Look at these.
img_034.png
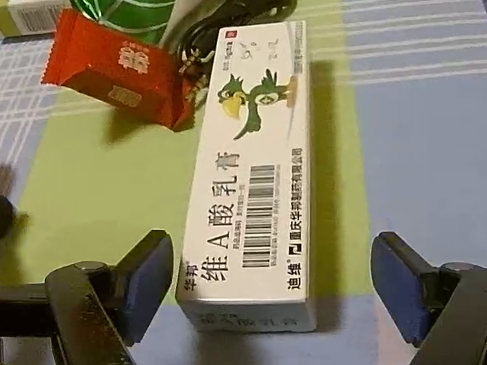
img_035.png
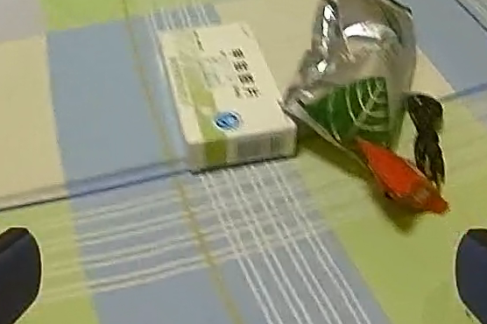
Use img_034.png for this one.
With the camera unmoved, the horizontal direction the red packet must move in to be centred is right.
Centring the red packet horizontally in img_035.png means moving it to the left.
